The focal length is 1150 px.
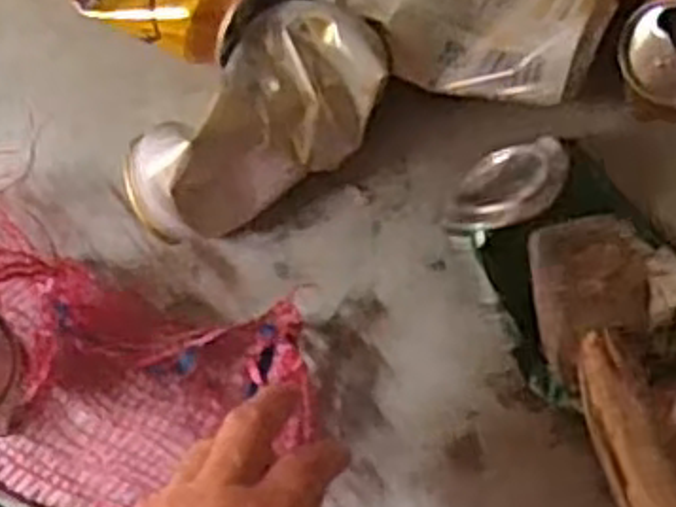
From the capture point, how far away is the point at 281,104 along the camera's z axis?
540 millimetres

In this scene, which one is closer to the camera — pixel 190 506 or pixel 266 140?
pixel 190 506

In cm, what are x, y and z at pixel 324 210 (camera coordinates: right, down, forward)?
(-0.7, -2.2, 58.4)

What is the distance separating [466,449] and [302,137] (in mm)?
170

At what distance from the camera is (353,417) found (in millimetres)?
563

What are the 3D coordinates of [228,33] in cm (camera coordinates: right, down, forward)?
(-5.3, -10.8, 55.5)

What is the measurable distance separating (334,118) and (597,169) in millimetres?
135

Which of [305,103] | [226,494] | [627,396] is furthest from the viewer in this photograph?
[305,103]

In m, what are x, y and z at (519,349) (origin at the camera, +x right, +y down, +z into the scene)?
(0.088, 0.046, 0.572)

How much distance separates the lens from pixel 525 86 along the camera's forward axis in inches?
22.23

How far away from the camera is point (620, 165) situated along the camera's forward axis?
593mm

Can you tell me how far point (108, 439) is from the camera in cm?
55.9

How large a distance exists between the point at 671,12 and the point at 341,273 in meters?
0.200

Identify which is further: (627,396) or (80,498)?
(80,498)

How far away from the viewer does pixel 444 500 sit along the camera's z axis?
557mm

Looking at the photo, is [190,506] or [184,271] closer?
[190,506]

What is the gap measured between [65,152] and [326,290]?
154 millimetres

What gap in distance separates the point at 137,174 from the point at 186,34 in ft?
0.255

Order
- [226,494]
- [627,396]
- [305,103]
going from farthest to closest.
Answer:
[305,103] > [627,396] > [226,494]

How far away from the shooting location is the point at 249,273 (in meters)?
0.578

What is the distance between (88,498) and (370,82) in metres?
0.243

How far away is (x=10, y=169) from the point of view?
1.909 ft

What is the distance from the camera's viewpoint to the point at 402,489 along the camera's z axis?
559mm
